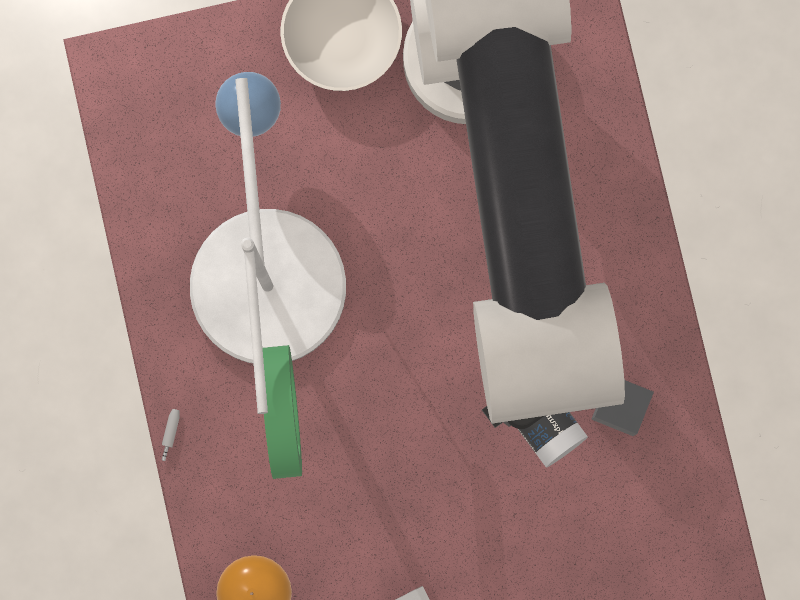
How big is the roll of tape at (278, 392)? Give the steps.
Physical size ~ 10.8 cm
Opposite edges: (274, 347), (287, 477)
Size in the image = sqrt((287 - 274)**2 + (477 - 347)**2) = 131 px
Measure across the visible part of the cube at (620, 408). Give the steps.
Physical size ~ 4.4 cm
Opposite edges: (613, 427), (631, 383)
Size in the image = sqrt((631 - 613)**2 + (427 - 383)**2) = 48 px
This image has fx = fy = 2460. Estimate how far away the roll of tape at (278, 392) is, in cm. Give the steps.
Depth = focal length * physical size / size in the image = 2460 * 10.8 / 131 = 202.8 cm
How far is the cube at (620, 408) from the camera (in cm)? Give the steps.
Depth = focal length * physical size / size in the image = 2460 * 4.4 / 48 = 225.5 cm
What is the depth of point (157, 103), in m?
2.34
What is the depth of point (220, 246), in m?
2.31
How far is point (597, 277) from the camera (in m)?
2.32
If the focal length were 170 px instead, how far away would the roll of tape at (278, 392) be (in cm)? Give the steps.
Depth = focal length * physical size / size in the image = 170 * 10.8 / 131 = 14.0 cm
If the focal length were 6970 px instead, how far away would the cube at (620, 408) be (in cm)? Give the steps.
Depth = focal length * physical size / size in the image = 6970 * 4.4 / 48 = 638.9 cm
